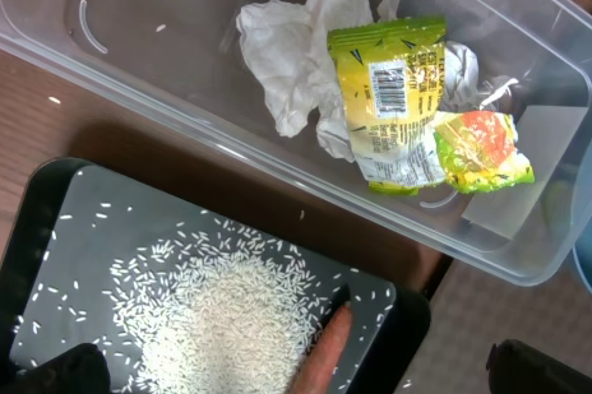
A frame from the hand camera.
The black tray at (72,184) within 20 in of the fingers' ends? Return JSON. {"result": true}
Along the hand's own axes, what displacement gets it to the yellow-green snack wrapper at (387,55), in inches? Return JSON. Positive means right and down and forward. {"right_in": 1.8, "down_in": -2.1, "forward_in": 5.8}
